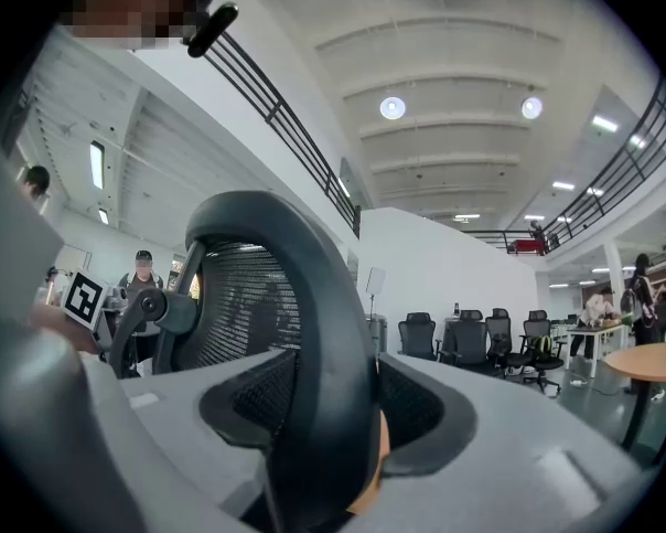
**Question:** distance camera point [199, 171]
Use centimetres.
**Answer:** It's about 163.7 centimetres away.

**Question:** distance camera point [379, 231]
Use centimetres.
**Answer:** Approximately 383.3 centimetres.

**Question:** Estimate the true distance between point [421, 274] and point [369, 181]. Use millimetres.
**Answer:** I'd say 3958 millimetres.

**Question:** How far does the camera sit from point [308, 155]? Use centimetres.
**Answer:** I'd estimate 235.2 centimetres.

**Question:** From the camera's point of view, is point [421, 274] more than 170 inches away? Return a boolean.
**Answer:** false

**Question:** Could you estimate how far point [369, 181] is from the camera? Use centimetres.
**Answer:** Somewhere near 547.6 centimetres.

